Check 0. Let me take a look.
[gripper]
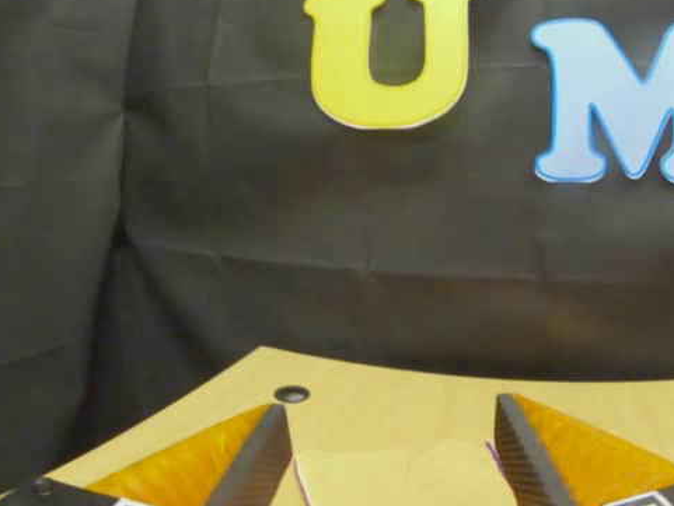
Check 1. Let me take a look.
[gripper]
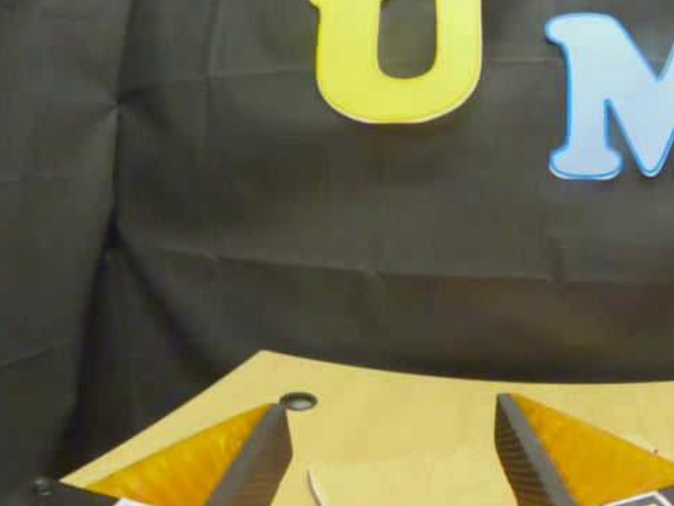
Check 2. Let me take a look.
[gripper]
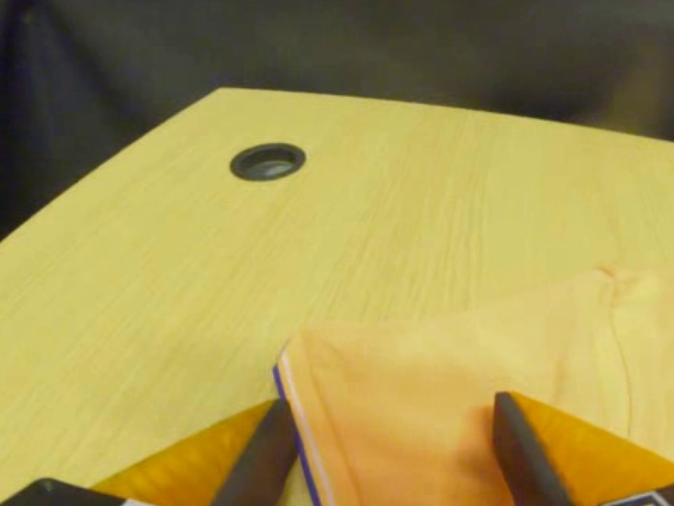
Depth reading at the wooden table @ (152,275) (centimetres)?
Roughly 22.9 centimeters

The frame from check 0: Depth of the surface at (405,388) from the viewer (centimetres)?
Roughly 71.3 centimeters

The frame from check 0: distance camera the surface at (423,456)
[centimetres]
Roughly 52.1 centimeters

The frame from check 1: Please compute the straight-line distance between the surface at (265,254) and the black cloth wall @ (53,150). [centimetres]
Roughly 57.9 centimeters

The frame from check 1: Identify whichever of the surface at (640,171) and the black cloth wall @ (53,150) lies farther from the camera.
The black cloth wall @ (53,150)

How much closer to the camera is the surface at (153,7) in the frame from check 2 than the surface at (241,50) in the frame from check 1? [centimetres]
38.8 centimeters

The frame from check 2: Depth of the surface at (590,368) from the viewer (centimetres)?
Roughly 16.6 centimeters

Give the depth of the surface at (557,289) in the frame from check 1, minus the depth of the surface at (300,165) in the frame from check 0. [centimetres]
-18.8 centimeters

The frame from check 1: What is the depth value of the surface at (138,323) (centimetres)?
Roughly 102.7 centimeters

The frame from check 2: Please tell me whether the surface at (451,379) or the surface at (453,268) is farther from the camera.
The surface at (453,268)

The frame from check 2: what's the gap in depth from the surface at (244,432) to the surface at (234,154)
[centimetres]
Roughly 20.9 centimeters

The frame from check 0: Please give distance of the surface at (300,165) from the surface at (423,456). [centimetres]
Roughly 63.1 centimeters

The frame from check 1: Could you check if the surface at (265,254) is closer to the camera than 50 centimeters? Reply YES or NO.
NO

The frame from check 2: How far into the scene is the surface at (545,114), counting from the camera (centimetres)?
Roughly 39.8 centimeters

